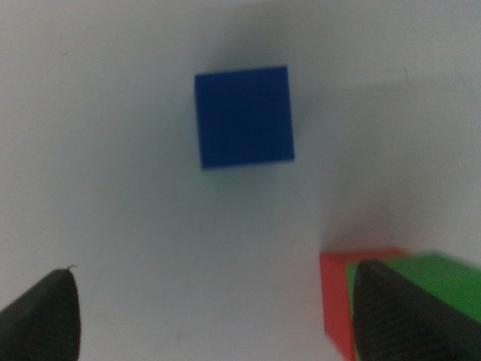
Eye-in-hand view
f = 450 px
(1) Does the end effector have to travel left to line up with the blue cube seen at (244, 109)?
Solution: No
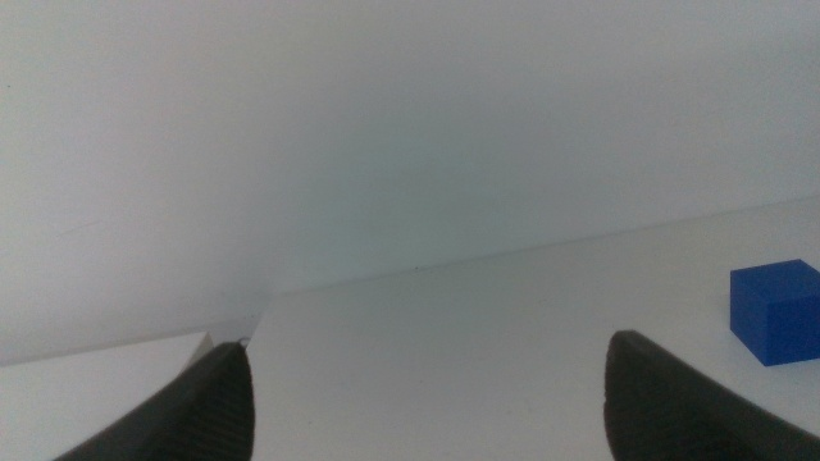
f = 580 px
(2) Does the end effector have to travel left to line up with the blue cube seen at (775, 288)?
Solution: No
